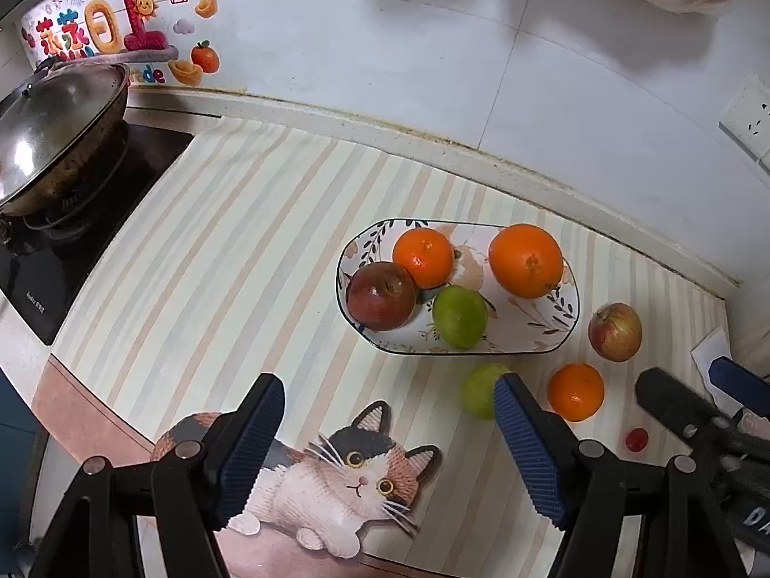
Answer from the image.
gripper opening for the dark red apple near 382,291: 2.5 inches
